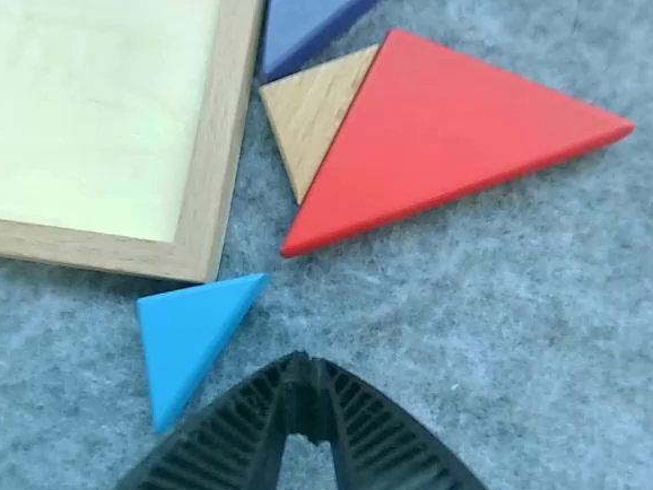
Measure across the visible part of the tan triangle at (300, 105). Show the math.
True size ≈ 2.3 cm
Edges: (262, 86), (339, 125)
Apparent size = √((339 - 262)² + (125 - 86)²) = 86 px
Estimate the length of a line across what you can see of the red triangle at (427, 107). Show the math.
True size ≈ 4.7 cm
Edges: (400, 30), (459, 195)
Apparent size = √((459 - 400)² + (195 - 30)²) = 175 px
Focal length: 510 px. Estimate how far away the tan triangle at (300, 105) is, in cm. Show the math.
Distance = focal length × true size / apparent size = 510 × 2.3 / 86 = 13.6 cm
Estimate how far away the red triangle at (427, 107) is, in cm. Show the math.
Distance = focal length × true size / apparent size = 510 × 4.7 / 175 = 13.7 cm
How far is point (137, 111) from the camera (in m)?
0.142
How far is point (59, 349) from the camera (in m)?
0.138
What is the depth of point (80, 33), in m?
0.148
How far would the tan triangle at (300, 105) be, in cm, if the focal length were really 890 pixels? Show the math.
Distance = focal length × true size / apparent size = 890 × 2.3 / 86 = 23.8 cm
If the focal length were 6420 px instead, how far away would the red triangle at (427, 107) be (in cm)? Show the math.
Distance = focal length × true size / apparent size = 6420 × 4.7 / 175 = 172.4 cm
